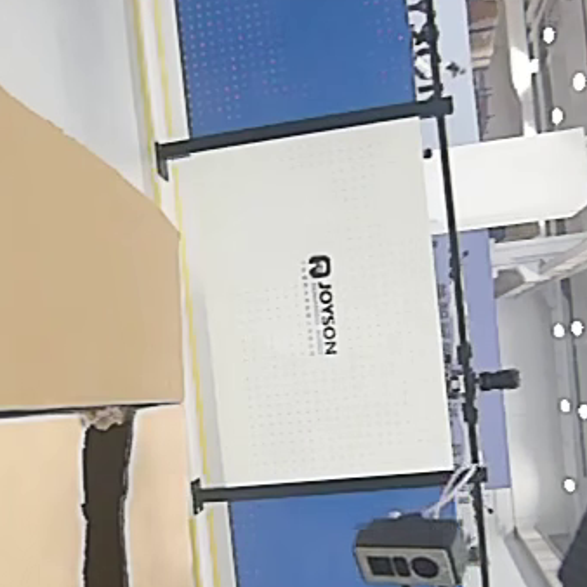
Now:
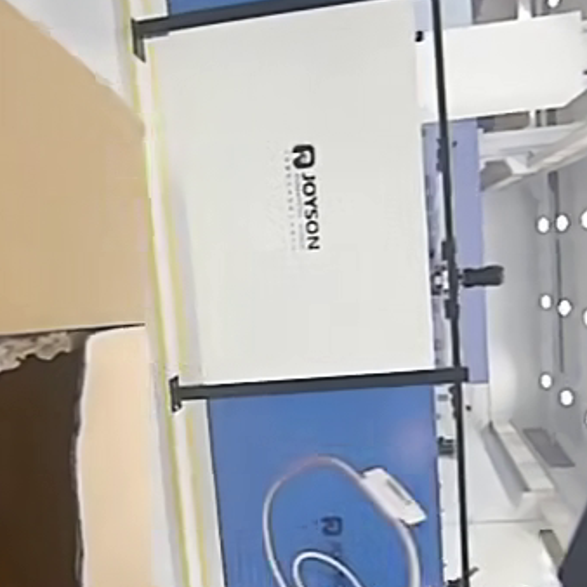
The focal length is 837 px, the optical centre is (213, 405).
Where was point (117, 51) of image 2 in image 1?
[143, 171]
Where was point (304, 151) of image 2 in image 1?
[320, 262]
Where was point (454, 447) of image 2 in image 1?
[477, 551]
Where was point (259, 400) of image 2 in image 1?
[280, 502]
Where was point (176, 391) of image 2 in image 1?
[197, 494]
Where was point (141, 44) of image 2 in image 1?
[164, 164]
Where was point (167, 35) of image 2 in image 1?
[189, 156]
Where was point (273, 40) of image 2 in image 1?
[291, 160]
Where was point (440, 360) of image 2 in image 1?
[459, 462]
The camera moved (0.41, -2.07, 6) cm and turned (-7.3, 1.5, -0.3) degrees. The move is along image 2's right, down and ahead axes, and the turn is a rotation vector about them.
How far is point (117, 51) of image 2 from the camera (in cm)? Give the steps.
Match in image 1: (143, 171)
Lens distortion: small
Corrected for the turn = (143, 171) rotated by (7.3, -1.5, 0.3) degrees = (119, 50)
Disparity in x = 119 - 117 = 2 px, too small to triangulate
Depth by eye: about 297.5 cm
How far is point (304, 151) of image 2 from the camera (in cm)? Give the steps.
Match in image 1: (320, 262)
Lens distortion: small
Corrected for the turn = (320, 262) rotated by (7.3, -1.5, 0.3) degrees = (302, 150)
Disparity in x = 302 - 304 = -2 px, too small to triangulate
Depth by eye: about 306.1 cm
